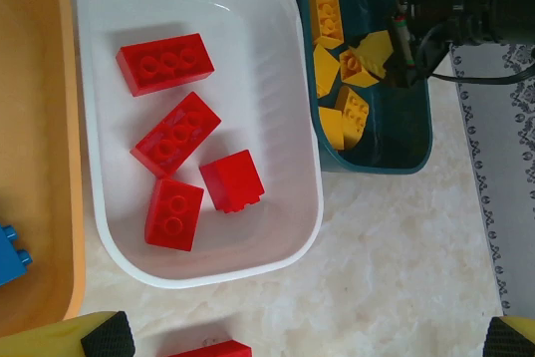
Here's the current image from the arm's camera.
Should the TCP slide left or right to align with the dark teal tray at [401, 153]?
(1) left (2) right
2

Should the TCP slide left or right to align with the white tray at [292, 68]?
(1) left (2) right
1

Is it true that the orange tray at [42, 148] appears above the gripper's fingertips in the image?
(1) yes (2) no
1

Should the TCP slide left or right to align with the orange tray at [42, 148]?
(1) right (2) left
2

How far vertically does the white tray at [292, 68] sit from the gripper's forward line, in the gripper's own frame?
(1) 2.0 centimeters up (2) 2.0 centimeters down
1

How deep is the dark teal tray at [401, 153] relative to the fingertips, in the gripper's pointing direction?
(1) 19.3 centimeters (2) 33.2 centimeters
2

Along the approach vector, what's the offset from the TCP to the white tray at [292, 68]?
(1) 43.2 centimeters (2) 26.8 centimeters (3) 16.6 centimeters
2

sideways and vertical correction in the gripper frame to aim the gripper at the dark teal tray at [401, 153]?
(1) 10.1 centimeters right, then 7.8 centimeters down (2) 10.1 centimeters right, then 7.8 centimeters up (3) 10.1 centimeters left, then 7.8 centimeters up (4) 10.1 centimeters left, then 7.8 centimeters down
1

